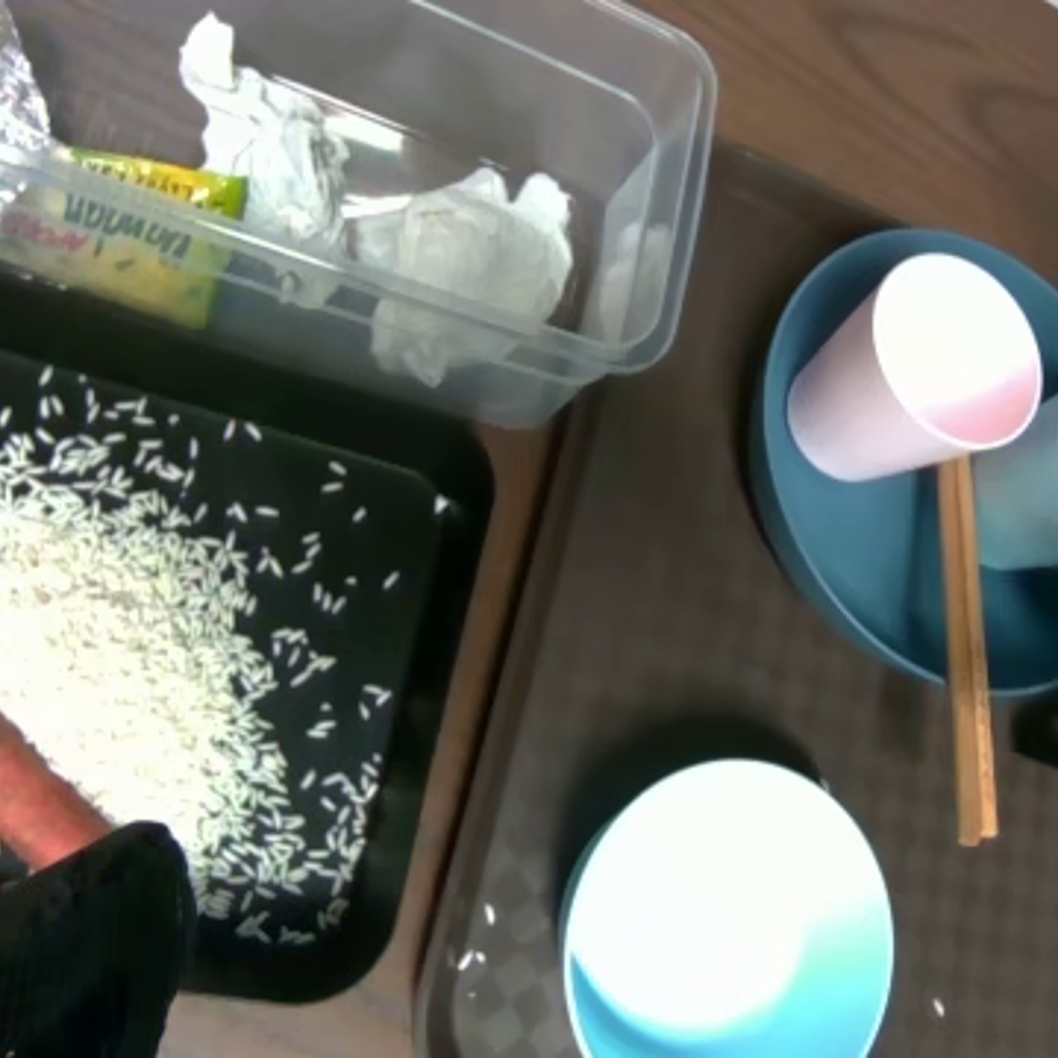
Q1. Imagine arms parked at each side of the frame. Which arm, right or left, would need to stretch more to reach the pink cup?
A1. left

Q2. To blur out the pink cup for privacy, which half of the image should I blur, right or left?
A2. right

